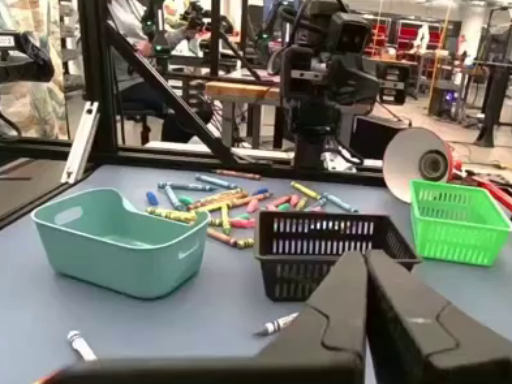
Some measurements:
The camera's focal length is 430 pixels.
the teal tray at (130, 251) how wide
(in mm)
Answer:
153
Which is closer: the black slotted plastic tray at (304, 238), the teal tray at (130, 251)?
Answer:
teal tray
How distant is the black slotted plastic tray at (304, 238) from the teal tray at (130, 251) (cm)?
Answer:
17.9
